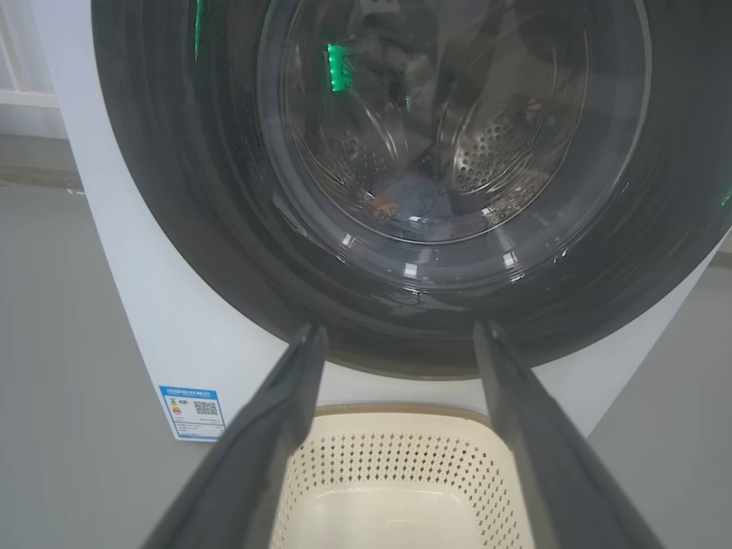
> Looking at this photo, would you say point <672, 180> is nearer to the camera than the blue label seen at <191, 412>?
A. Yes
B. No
A
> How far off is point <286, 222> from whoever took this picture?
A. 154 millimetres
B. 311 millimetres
B
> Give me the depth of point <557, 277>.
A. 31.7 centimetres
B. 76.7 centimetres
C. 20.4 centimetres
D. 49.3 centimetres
A
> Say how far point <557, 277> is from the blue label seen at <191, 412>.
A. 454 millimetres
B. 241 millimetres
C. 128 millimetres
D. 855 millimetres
A
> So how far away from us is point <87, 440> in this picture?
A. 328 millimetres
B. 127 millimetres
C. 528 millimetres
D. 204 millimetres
C
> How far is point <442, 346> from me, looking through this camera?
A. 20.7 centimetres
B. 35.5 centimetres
B
